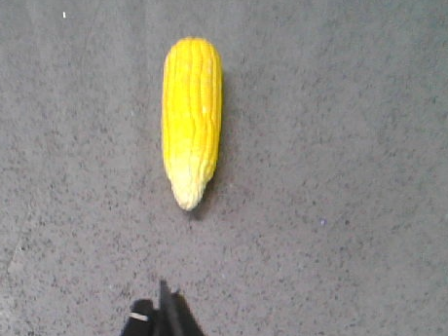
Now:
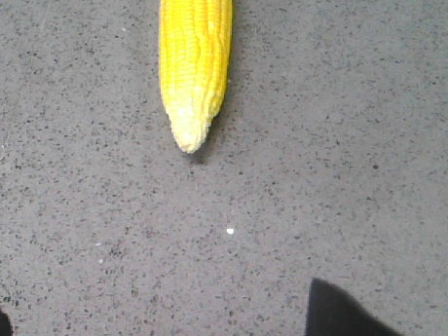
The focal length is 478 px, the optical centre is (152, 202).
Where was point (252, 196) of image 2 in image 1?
[242, 246]
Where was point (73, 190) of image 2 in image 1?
[89, 242]
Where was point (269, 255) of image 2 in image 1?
[258, 296]
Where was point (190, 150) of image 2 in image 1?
[188, 208]
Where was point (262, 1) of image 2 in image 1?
[247, 90]
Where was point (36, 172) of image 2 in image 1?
[57, 228]
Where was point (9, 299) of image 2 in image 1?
[32, 333]
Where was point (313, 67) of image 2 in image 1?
[291, 142]
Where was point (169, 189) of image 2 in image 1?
[171, 241]
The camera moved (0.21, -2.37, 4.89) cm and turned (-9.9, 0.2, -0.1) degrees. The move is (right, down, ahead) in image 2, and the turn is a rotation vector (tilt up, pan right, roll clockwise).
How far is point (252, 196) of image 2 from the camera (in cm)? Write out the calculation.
In image 1: (242, 246)
Lens distortion: small
With the camera's turn undone = (242, 246) rotated by (9.9, -0.2, 0.1) degrees = (240, 163)
Disparity in y = 163 − 196 = -33 px
Pixels from centre = 163 − 202 = -39 px
Depth = (focal length × move down − pixels from centre × move ahead) / disparity = (478 × (-2.37) − (-39) × 4.89) / (-33) = (-1132.86 − (-190.71)) / (-33) = -942.15 / (-33) = 28.6 cm
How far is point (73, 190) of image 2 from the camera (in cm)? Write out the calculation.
In image 1: (89, 242)
Lens distortion: small
With the camera's turn undone = (89, 242) rotated by (9.9, -0.2, 0.1) degrees = (87, 159)
Disparity in y = 159 − 190 = -31 px
Pixels from centre = 159 − 202 = -43 px
Depth = (focal length × move down − pixels from centre × move ahead) / disparity = (478 × (-2.37) − (-43) × 4.89) / (-31) = (-1132.86 − (-210.27)) / (-31) = -922.59 / (-31) = 29.8 cm
